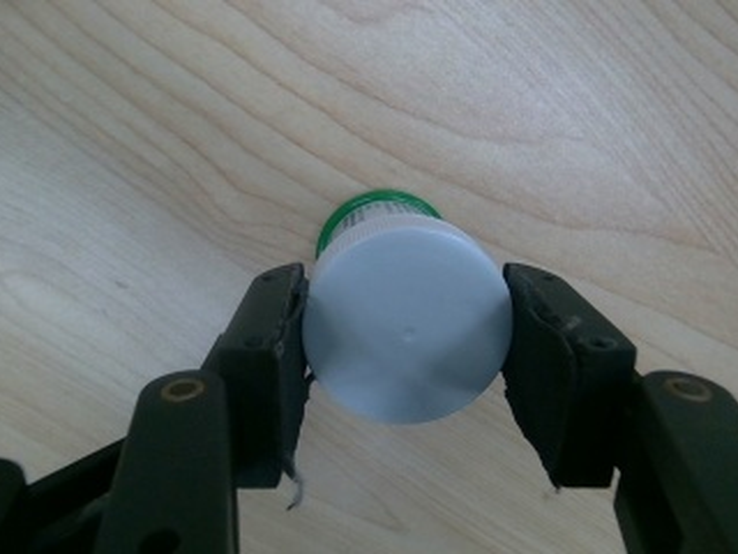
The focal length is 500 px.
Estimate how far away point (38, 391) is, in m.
0.157
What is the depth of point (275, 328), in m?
0.074
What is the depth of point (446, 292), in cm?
8.5
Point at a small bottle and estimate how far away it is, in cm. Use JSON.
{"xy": [407, 317], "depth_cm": 8.4}
